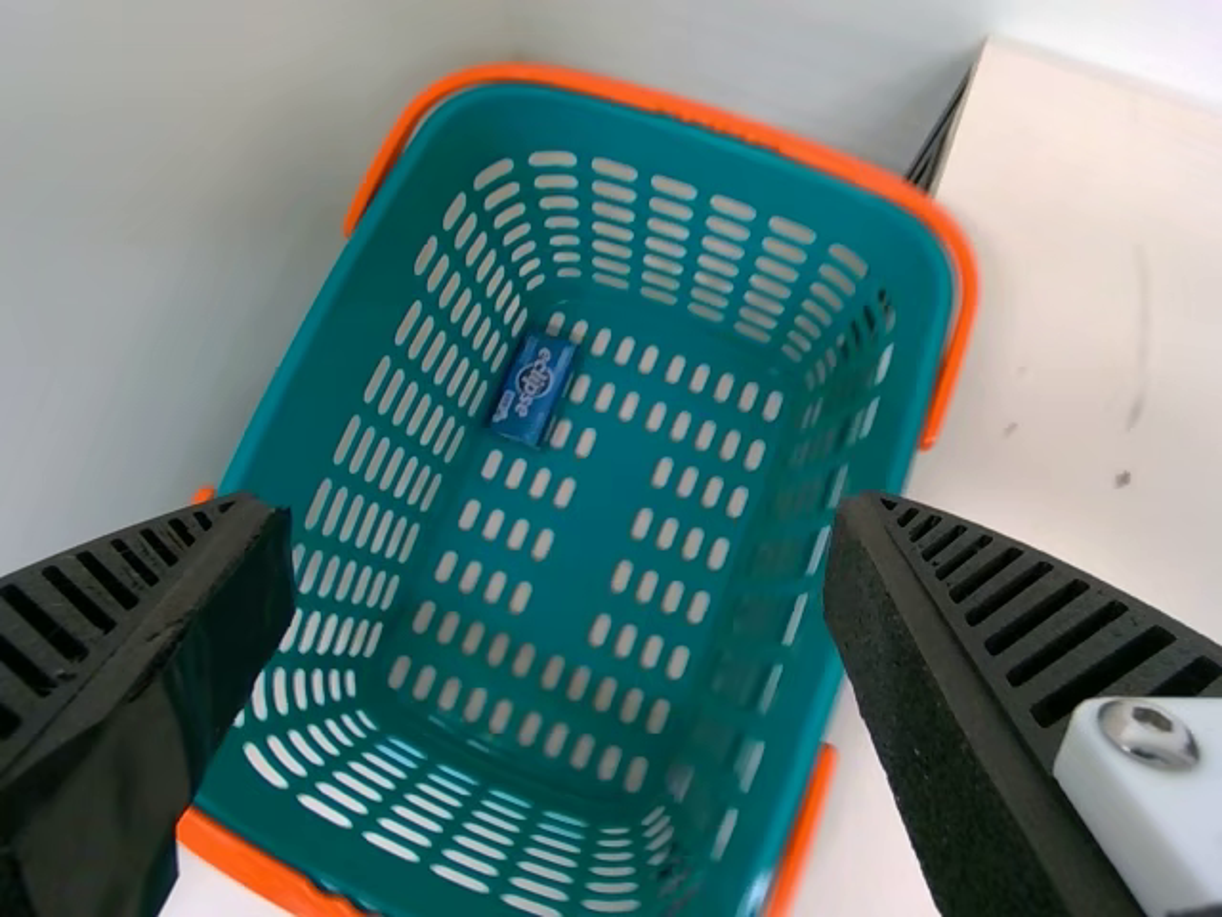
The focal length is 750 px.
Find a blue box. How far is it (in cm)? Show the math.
Position in the image: (531, 386)
Edge pixels: (514, 440), (552, 336)
Apparent size = sqrt((552 - 514)^2 + (440 - 336)^2) = 111 px
True size ≈ 7.6 cm
Distance from the camera = focal length * true size / apparent size = 750 * 7.6 / 111 = 51.4 cm
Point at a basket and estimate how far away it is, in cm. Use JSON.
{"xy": [545, 692], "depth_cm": 46.6}
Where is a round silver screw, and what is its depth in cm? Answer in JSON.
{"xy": [1138, 726], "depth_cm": 6.2}
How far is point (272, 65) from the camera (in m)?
0.38
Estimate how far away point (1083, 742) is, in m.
0.06
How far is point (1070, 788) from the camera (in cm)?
6.3
